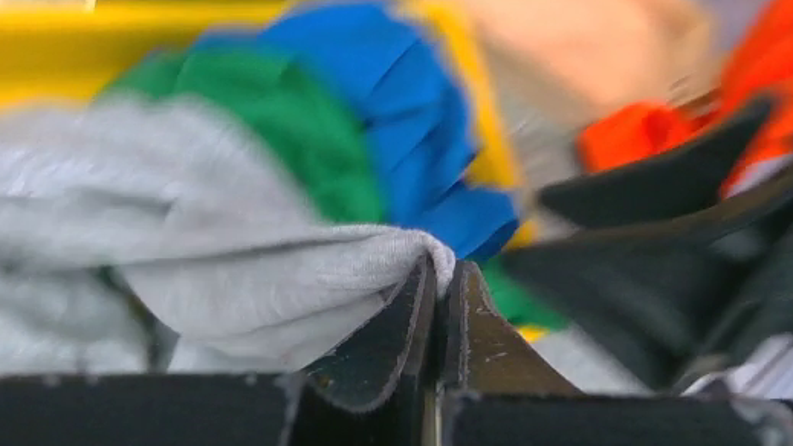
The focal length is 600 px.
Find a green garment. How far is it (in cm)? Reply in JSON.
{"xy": [271, 93], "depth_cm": 29.8}
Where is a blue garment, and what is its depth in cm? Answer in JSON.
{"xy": [365, 55], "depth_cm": 32.9}
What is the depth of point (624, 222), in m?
0.290
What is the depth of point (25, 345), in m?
0.237
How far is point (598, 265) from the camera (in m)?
0.220
